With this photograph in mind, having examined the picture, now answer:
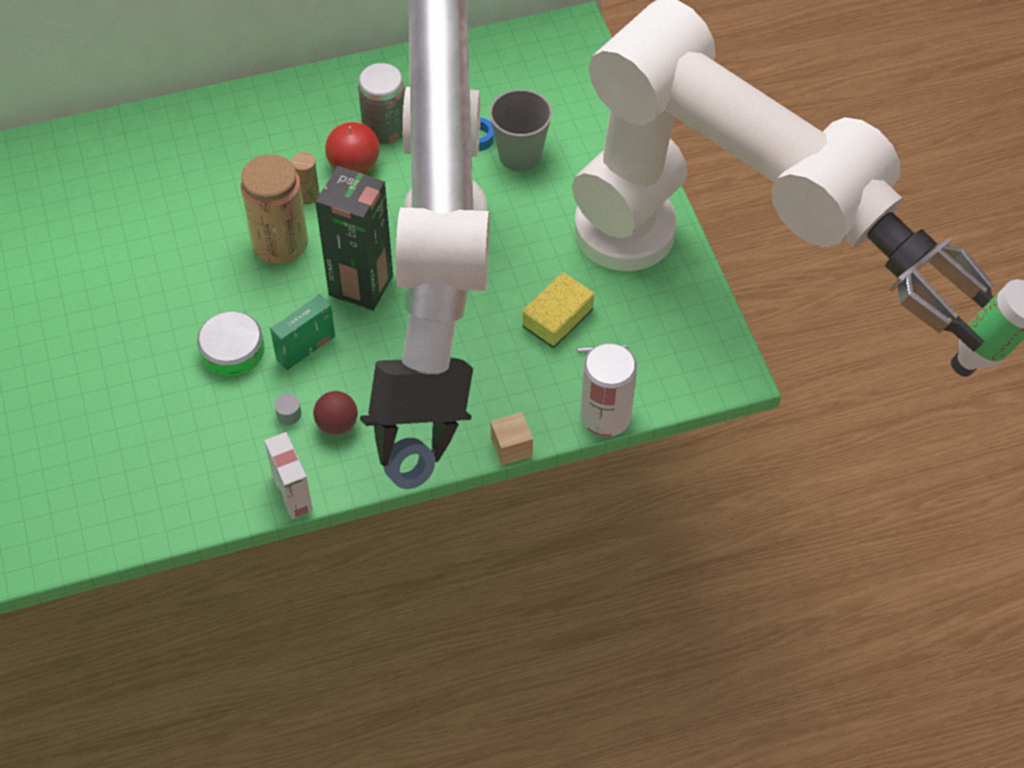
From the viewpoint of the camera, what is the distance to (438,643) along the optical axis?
8.943 ft

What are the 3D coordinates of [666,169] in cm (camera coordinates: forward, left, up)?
(223.3, -20.3, 28.1)

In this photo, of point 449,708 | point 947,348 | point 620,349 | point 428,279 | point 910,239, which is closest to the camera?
point 428,279

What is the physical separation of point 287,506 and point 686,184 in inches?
55.56

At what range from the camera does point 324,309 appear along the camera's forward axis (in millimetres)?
2194

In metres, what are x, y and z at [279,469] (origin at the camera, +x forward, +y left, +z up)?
(2.048, 0.280, -0.103)

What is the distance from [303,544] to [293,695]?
26.7 centimetres

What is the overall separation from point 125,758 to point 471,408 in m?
0.875

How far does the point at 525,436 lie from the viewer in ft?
6.974

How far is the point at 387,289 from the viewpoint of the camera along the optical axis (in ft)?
7.551

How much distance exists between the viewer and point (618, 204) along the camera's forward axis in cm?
221.3

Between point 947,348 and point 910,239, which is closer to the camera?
point 910,239

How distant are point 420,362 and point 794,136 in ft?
1.733

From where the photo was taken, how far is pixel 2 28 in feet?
7.557

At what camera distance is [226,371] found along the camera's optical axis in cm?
220.9

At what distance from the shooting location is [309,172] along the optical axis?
232.8 centimetres

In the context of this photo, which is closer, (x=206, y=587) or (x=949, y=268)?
(x=949, y=268)
